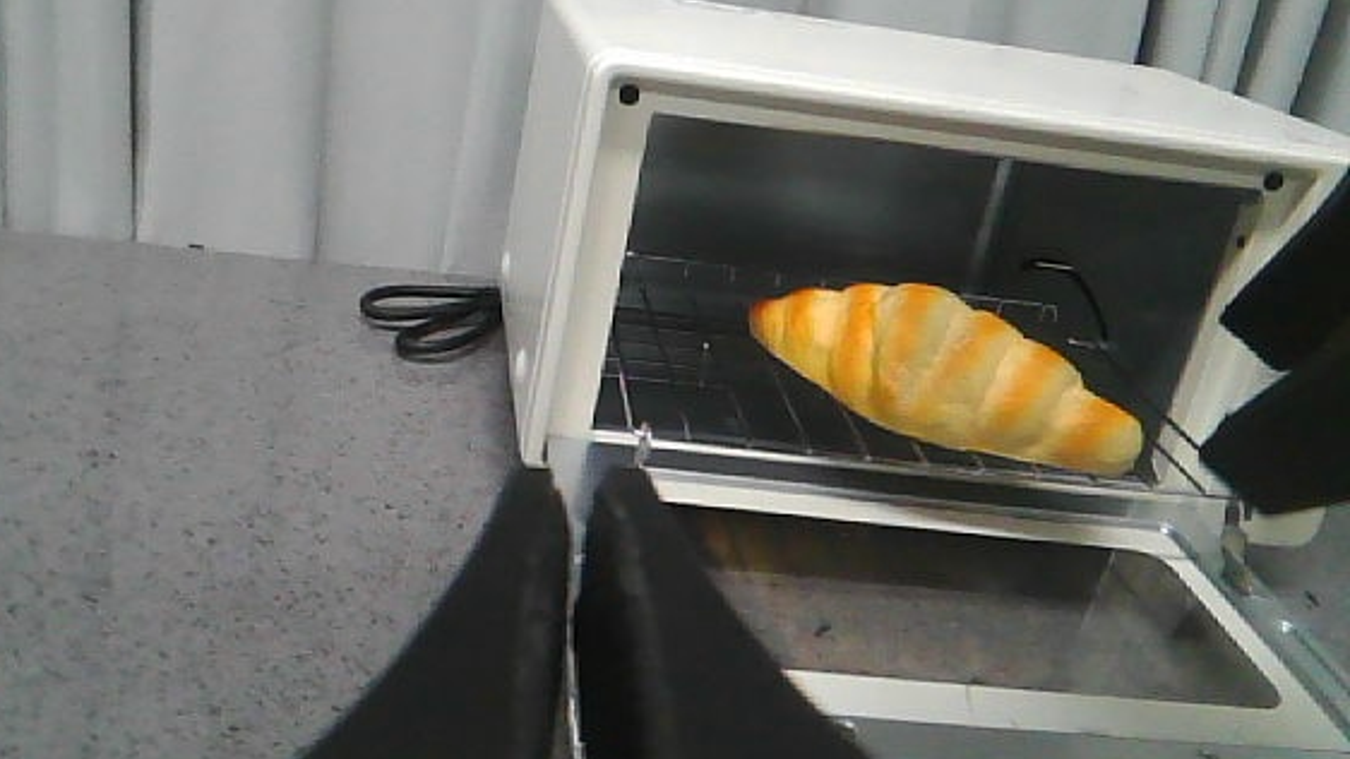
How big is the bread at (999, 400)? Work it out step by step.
Actual span ≈ 14.6 cm
Edges: (789, 295), (1130, 466)
Span in pixels = sqrt((1130 - 789)^2 + (466 - 295)^2) = 381 px
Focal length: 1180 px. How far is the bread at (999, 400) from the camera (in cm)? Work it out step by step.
Depth = focal length * actual span / span in pixels = 1180 * 14.6 / 381 = 45.2 cm
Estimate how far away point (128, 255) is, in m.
0.695
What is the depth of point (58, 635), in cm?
39.6
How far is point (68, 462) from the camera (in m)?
0.490
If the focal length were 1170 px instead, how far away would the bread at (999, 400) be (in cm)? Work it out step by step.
Depth = focal length * actual span / span in pixels = 1170 * 14.6 / 381 = 44.8 cm
